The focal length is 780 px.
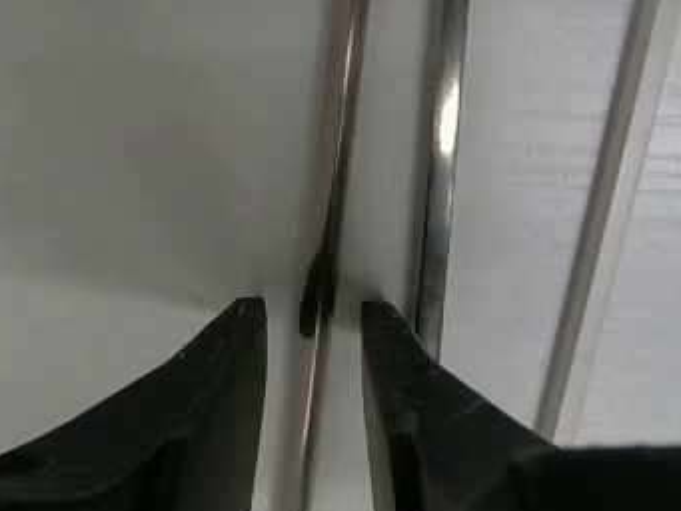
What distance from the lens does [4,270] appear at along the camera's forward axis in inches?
6.13

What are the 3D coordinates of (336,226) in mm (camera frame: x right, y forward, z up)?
(-1, 141, 5)

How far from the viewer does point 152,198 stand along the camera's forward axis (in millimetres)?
142

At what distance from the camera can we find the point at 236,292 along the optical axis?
0.499ft

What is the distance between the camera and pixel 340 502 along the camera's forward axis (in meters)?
0.184

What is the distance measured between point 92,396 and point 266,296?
5.1 cm

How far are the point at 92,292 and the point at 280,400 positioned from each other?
0.147 feet

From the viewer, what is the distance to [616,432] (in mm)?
162

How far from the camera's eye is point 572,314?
0.480 feet

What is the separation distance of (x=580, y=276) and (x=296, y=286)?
0.172ft

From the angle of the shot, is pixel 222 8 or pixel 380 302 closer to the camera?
pixel 222 8

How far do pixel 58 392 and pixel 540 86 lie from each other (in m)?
0.121

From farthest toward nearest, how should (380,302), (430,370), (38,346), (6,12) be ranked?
(38,346) → (380,302) → (6,12) → (430,370)

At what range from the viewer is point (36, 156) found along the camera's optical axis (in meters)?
0.140

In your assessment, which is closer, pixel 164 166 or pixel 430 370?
pixel 430 370

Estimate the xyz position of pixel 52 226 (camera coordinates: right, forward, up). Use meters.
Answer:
(-0.055, 0.148, 0.006)

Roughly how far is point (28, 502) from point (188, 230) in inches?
4.12

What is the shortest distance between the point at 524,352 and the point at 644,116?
5.2 centimetres

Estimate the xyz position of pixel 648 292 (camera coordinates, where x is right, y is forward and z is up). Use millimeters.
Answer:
(56, 142, -7)

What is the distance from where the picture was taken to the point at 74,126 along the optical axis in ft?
0.445

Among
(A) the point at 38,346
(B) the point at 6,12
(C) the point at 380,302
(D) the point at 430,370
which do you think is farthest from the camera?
(A) the point at 38,346

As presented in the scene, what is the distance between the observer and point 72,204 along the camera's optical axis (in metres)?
0.145

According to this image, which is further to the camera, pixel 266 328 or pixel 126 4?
pixel 266 328
